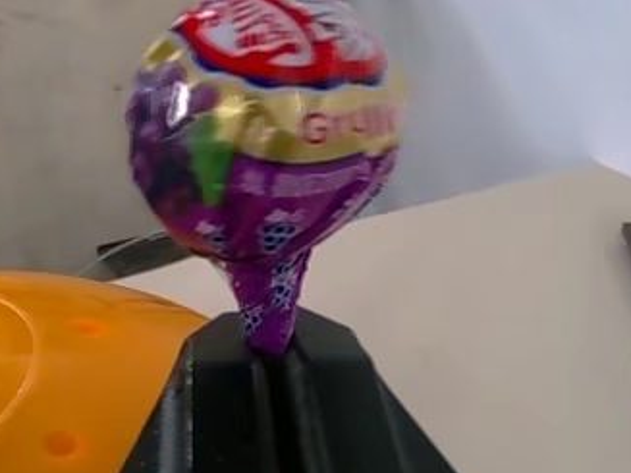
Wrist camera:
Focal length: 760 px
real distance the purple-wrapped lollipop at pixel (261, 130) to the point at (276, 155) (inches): 0.1
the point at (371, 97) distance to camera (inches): 3.1
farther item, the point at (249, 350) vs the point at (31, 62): point at (31, 62)
